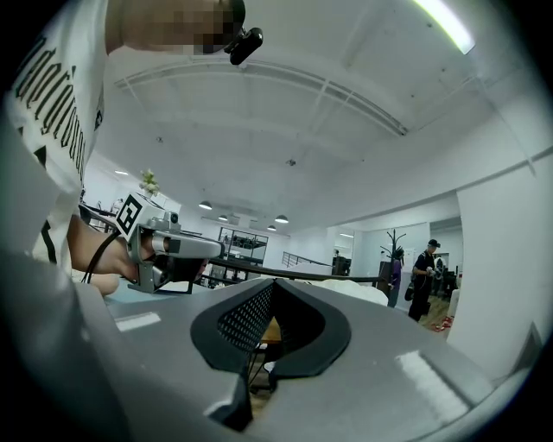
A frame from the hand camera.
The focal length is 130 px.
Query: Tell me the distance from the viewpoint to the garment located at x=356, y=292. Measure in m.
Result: 0.44 meters
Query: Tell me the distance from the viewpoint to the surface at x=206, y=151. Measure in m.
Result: 3.38 meters
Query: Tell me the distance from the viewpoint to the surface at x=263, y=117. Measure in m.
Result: 2.32 meters
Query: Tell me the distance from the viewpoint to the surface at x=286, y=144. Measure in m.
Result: 2.95 meters
